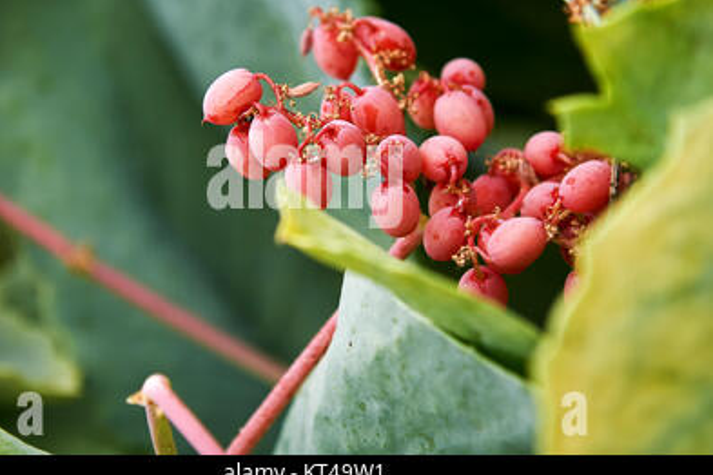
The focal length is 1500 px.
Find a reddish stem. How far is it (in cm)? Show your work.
Pixel: (180, 416)
Edges: (147, 379), (216, 454)
Span in pixels = √((216 − 147)² + (454 − 379)²) = 102 px
Real span ≈ 1.9 cm
Distance = focal length × real span ÷ span in pixels = 1500 × 1.9 ÷ 102 = 27.9 cm
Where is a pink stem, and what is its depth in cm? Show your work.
Pixel: (283, 392)
Edges: (234, 454), (338, 314)
Span in pixels = √((338 − 234)² + (454 − 314)²) = 174 px
Real span ≈ 3.2 cm
Distance = focal length × real span ÷ span in pixels = 1500 × 3.2 ÷ 174 = 27.6 cm
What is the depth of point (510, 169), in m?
0.274
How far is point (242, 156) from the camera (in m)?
0.268
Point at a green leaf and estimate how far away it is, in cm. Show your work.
Pixel: (407, 283)
Edges: (280, 211), (530, 352)
Span in pixels = √((530 − 280)² + (352 − 211)²) = 287 px
Real span ≈ 4.3 cm
Distance = focal length × real span ÷ span in pixels = 1500 × 4.3 ÷ 287 = 22.5 cm
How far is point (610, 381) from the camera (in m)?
0.202
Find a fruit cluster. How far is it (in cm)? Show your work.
Pixel: (439, 162)
Edges: (222, 75), (585, 227)
Span in pixels = √((585 − 222)² + (227 − 75)²) = 394 px
Real span ≈ 7.0 cm
Distance = focal length × real span ÷ span in pixels = 1500 × 7.0 ÷ 394 = 26.6 cm
